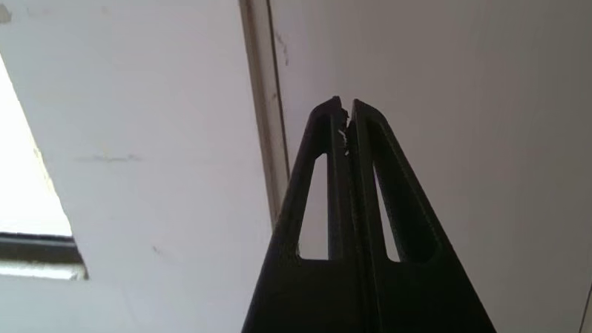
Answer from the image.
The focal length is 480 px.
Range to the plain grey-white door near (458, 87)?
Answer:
68.0 cm.
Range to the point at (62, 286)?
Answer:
101.5 cm.
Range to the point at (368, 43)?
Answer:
67.4 cm.
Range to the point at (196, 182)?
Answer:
81.7 cm.
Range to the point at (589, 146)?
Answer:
68.8 cm.
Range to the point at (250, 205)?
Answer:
82.1 cm.
